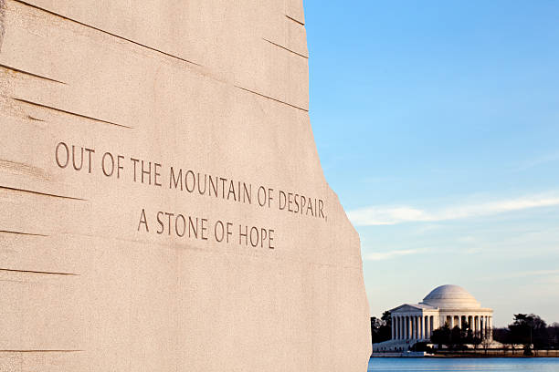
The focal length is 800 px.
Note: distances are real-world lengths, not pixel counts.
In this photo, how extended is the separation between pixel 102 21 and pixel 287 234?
3.09 metres

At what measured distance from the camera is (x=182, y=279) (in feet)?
23.1

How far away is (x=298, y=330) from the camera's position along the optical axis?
8.50 m

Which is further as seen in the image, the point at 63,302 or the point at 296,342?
the point at 296,342

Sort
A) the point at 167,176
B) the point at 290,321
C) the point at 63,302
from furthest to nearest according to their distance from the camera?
the point at 290,321, the point at 167,176, the point at 63,302

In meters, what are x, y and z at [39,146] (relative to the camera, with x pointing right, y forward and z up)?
(-1.78, 5.98, 0.30)

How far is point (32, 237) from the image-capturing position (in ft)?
19.2

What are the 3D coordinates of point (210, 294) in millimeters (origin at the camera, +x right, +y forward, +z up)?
(-630, 7336, -996)

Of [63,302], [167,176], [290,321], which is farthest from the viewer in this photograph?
[290,321]

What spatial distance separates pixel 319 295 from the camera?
885 centimetres

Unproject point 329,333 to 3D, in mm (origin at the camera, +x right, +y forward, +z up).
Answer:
(557, 8984, -1649)

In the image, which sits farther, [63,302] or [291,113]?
[291,113]

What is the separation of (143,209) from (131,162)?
1.33 ft

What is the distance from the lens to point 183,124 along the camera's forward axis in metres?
7.31

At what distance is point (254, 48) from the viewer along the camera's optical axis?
8523 millimetres

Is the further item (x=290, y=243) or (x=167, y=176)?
(x=290, y=243)

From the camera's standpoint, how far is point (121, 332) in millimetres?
6426

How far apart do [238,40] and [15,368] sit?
411 cm

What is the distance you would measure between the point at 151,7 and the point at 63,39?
1.12 meters

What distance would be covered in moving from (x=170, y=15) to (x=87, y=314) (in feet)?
9.31

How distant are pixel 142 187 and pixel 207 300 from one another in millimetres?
1245

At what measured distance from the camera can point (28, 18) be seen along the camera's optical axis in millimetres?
6039

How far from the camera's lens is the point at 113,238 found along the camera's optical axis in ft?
21.2
